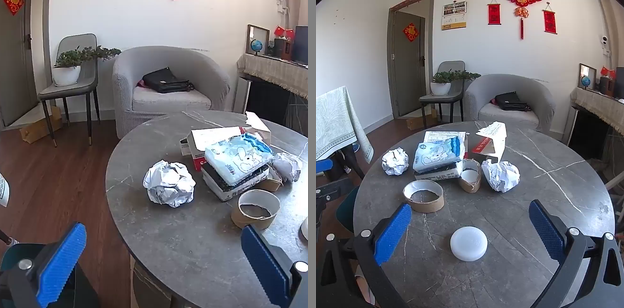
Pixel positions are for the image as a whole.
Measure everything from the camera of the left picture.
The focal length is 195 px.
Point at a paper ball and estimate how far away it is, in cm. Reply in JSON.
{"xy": [170, 184], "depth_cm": 19.3}
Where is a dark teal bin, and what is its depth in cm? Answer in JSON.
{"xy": [68, 292], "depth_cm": 52.7}
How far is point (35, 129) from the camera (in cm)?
145.4
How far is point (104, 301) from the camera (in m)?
0.530
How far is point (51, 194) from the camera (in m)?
0.932
